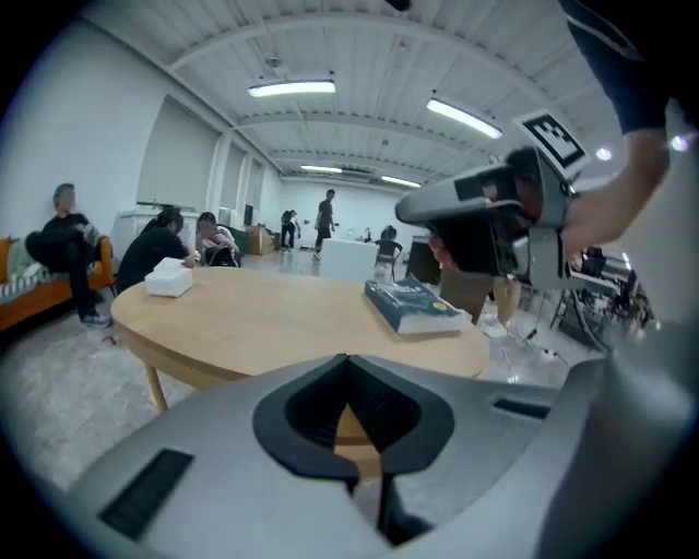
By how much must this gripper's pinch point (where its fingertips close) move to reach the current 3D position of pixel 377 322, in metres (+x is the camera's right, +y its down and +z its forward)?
(0.059, 0.051, 0.252)

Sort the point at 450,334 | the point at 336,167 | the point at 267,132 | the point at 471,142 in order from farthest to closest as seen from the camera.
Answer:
the point at 336,167, the point at 267,132, the point at 471,142, the point at 450,334

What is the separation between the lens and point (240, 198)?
3428 mm

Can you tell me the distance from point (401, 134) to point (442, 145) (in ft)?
2.705

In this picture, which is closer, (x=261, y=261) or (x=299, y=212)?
(x=261, y=261)

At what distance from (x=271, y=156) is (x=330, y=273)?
408.9cm

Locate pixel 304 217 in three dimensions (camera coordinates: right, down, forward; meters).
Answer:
(-1.337, -1.809, 4.819)

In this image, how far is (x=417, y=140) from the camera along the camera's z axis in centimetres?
263.7

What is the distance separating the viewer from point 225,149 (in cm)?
231.0

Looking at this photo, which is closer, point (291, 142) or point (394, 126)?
point (394, 126)

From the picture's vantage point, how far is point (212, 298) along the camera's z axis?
341 millimetres

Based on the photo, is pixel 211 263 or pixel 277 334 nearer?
pixel 277 334

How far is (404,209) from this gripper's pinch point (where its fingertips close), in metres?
0.133

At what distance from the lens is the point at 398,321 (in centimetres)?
32.5

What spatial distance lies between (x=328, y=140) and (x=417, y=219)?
14.212 ft

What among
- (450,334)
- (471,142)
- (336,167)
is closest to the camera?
(450,334)

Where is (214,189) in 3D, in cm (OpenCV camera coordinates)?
(-255.7, -167.9, 243.9)

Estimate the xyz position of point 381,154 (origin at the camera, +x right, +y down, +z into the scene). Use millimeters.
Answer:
(851, -3064, 3535)

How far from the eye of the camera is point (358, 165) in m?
3.928

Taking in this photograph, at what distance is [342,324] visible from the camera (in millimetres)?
336

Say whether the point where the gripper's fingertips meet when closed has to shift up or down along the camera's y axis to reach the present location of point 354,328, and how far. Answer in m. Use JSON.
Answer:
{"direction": "down", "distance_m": 0.053}

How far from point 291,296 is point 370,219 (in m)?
4.693

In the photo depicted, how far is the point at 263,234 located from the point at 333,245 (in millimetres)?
2468

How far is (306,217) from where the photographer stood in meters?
4.819

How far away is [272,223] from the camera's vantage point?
498.1 centimetres

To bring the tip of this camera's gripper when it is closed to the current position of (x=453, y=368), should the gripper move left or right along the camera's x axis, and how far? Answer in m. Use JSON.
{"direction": "right", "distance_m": 0.167}

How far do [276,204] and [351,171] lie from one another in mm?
2492
